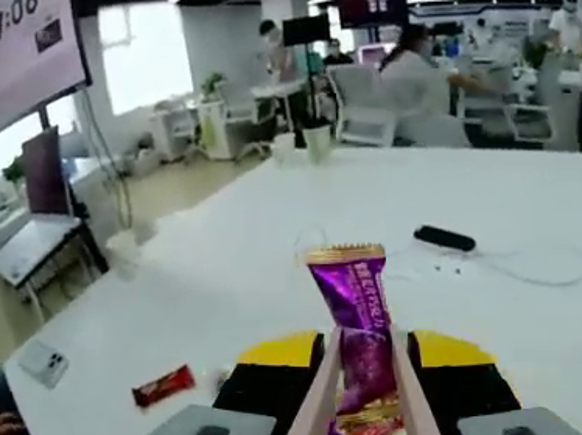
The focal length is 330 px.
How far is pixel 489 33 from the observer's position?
156.28 inches

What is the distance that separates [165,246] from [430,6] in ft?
19.838

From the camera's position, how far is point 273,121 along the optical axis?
4.189 m

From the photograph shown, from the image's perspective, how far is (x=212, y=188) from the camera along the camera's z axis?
3395 millimetres

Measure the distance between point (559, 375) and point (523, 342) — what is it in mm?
69

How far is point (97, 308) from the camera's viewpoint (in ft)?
1.928

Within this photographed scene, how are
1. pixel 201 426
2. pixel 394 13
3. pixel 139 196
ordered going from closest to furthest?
pixel 201 426
pixel 394 13
pixel 139 196

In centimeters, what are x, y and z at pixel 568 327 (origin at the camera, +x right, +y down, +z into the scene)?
(34.3, 15.9, 29.7)

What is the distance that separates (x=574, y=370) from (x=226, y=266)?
0.596 metres

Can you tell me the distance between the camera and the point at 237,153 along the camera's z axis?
4.053 metres

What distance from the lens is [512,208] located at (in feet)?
1.841

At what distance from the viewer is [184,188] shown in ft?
11.710

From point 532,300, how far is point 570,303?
5.9cm

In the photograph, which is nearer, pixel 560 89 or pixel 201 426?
pixel 201 426

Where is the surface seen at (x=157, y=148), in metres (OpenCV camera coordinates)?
(-2.056, -0.969, 4.649)

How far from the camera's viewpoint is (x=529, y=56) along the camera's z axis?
2109mm

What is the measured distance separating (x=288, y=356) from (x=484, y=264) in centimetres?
48.0

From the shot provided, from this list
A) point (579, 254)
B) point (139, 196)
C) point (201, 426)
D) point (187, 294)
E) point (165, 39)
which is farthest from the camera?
point (165, 39)

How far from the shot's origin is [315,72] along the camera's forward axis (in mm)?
3812

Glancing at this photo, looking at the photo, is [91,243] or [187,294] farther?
[91,243]

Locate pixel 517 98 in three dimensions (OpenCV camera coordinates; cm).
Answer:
(173.6, -91.7, 200.0)

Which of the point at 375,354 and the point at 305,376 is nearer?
the point at 305,376

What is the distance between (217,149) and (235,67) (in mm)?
2671
